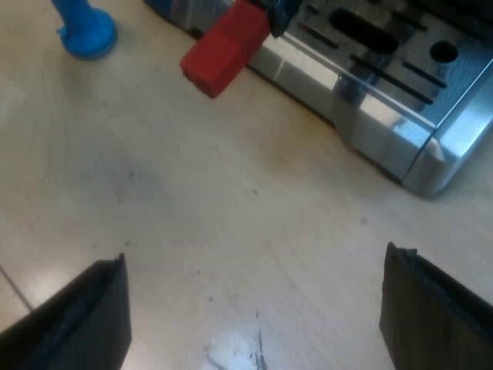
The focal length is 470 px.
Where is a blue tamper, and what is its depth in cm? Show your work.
Location: (83, 30)
Edges: (58, 32), (114, 22)
Size in pixels = √((114 - 58)² + (32 - 22)²) = 57 px
Real size ≈ 5.0 cm
Distance from the camera = focal length · real size / size in pixels = 470 · 5.0 / 57 = 41.2 cm
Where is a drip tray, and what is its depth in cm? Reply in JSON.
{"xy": [400, 69], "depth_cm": 33.5}
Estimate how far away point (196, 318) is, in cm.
34.1
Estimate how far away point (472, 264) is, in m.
0.334
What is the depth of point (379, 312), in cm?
32.9
